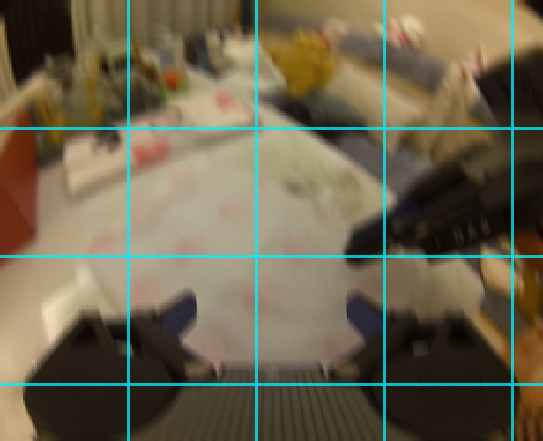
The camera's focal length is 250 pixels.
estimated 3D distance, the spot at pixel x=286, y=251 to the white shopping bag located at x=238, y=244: 0.043 m
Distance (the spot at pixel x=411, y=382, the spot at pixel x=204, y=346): 0.151 m
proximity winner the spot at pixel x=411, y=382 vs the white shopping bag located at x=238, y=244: the spot at pixel x=411, y=382
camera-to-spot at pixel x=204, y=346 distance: 0.166 m
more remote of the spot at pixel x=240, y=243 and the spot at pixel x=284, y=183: the spot at pixel x=284, y=183
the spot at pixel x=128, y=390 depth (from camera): 0.045 m
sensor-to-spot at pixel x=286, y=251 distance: 0.225 m
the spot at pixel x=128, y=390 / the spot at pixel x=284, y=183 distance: 0.260 m
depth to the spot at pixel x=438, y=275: 0.221 m
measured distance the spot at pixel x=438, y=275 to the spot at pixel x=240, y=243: 0.205 m
